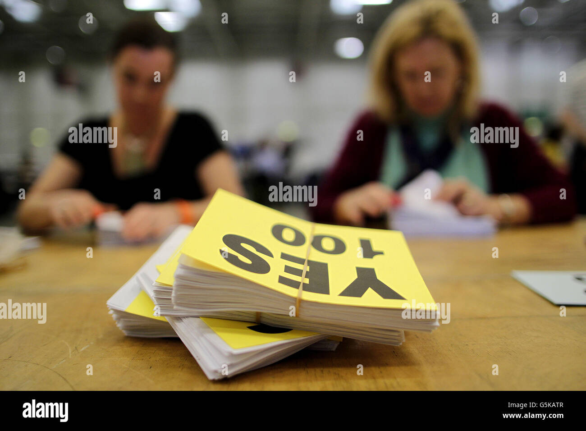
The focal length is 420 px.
<question>What would you say the width of the woman with dark hair at (138, 152) is? Round it.</question>
<answer>19 inches</answer>
<question>Give me the longest visible dimension of the bundle of ballot paper at (273, 288). Round it.</question>
<answer>10 inches</answer>
<question>Please tell me the depth of the black top as seen from the camera. Round it.</question>
<answer>41 inches</answer>
